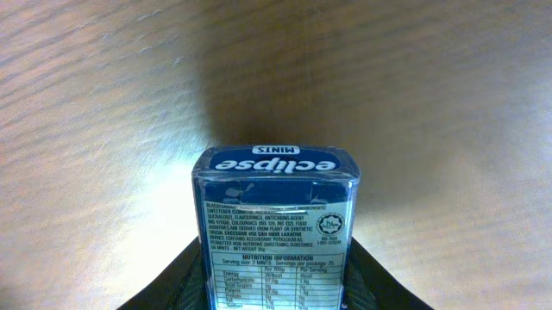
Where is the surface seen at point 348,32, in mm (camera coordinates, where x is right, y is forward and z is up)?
(21, 79, 34)

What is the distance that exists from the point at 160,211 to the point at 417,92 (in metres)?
0.098

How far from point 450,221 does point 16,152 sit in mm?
158

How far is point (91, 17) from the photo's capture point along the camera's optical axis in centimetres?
8.0

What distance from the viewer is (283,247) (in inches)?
2.66

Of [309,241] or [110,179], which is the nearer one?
[309,241]

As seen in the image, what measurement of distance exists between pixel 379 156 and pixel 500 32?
48mm

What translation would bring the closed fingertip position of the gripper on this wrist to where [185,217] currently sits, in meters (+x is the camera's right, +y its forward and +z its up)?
(-0.033, 0.011, 0.011)

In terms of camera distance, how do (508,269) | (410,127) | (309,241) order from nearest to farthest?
(309,241)
(410,127)
(508,269)

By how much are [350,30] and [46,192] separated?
0.120 m

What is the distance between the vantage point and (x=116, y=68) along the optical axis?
0.085 metres

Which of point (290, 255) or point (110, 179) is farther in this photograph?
point (110, 179)

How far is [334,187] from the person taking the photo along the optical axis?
63 millimetres

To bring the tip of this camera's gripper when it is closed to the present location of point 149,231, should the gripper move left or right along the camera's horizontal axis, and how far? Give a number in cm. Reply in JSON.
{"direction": "left", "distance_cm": 4.8}

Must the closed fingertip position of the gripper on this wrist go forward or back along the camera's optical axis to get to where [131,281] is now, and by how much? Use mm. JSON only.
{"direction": "forward", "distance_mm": 25}

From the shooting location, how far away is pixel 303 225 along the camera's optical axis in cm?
6.6

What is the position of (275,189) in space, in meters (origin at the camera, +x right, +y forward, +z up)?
(0.000, 0.063, -0.008)

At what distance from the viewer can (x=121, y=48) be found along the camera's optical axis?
3.26 inches

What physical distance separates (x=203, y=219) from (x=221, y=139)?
34 millimetres

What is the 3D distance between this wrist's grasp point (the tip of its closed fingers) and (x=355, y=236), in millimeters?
34

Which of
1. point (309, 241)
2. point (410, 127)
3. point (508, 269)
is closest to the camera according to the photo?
point (309, 241)

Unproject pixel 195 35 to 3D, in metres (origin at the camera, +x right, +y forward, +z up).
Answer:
(-0.023, 0.081, 0.034)

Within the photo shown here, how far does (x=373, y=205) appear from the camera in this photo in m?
0.101

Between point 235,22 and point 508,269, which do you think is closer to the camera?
point 235,22

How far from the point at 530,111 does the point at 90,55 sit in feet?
0.445

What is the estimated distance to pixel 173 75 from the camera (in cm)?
8.5

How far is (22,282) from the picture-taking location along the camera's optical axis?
123 millimetres
